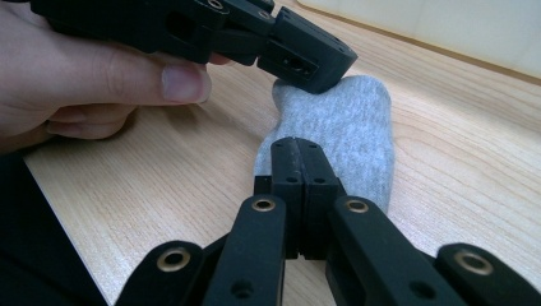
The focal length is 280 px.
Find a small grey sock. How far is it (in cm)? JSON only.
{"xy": [338, 117], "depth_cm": 10.0}
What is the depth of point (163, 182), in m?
0.134
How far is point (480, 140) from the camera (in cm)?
13.3
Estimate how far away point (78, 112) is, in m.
0.129
